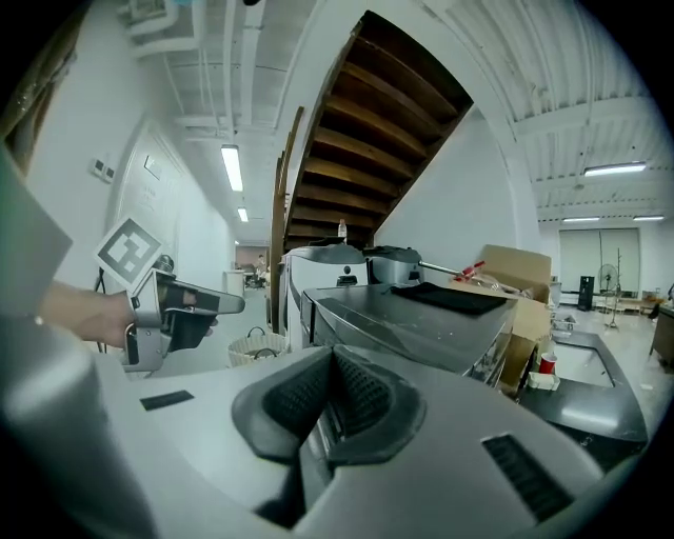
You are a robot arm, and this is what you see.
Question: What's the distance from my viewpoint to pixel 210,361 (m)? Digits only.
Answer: 1.20

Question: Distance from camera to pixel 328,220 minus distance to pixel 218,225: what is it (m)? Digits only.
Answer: -1.37

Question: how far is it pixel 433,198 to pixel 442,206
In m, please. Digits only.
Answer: 0.14

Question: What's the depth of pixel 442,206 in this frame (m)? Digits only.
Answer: 1.34

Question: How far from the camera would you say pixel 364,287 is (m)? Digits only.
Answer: 0.73

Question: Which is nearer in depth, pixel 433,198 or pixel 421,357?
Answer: pixel 421,357

